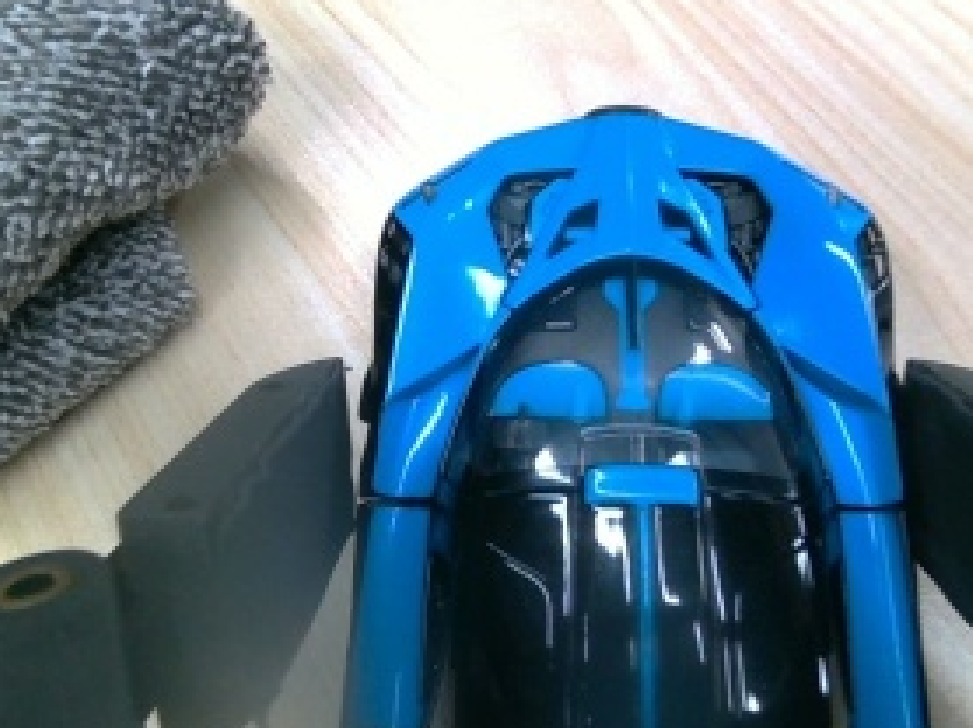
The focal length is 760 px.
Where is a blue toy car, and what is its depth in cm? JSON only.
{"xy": [635, 603], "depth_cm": 7.1}
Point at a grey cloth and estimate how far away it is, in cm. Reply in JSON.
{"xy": [33, 103], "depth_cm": 9.4}
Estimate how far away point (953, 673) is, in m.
0.100
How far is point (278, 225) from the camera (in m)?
0.131
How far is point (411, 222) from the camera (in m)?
0.091
